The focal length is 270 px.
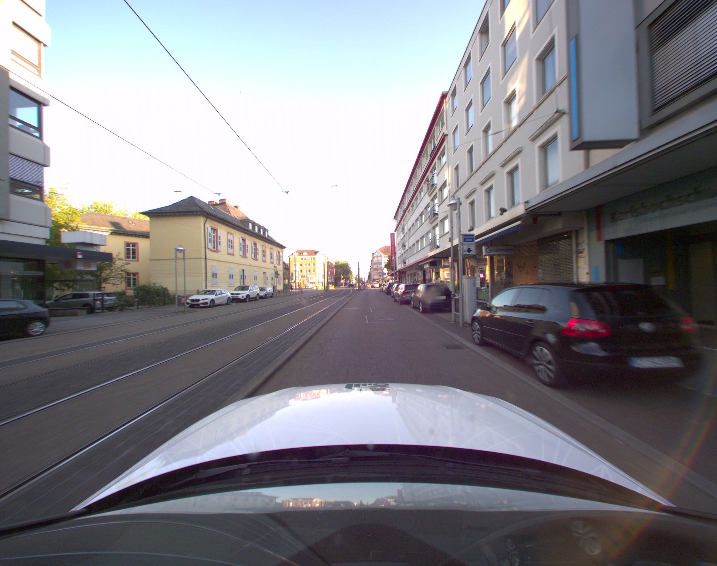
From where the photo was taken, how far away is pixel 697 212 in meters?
5.27

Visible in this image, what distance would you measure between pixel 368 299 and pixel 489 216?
43.6ft

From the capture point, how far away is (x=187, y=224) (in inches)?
1054

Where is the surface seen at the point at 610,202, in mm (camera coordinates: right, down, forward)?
(6546, -2057, 7108)

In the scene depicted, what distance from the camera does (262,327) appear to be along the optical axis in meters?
9.30

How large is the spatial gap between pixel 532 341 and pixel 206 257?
2999 centimetres

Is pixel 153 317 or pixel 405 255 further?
pixel 405 255

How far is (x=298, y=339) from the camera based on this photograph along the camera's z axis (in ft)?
23.1

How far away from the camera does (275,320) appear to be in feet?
36.2

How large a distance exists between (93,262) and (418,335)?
60.6ft

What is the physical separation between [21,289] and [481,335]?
74.3 feet

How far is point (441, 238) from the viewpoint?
23512 mm

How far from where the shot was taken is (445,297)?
42.0ft

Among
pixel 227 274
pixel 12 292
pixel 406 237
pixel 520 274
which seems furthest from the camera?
pixel 406 237

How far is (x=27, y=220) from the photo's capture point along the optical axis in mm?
13172

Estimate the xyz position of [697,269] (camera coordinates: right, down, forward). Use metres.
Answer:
(9.36, -0.34, 7.52)

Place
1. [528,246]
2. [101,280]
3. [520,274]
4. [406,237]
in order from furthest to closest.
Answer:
[406,237]
[101,280]
[528,246]
[520,274]

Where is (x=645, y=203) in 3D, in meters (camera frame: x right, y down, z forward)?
(6.58, -1.80, 6.26)

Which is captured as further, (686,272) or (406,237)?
(406,237)

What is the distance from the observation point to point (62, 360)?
5545 millimetres

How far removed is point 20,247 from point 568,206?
2073 centimetres

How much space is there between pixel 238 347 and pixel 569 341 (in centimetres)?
634

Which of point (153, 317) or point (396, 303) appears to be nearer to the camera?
point (153, 317)
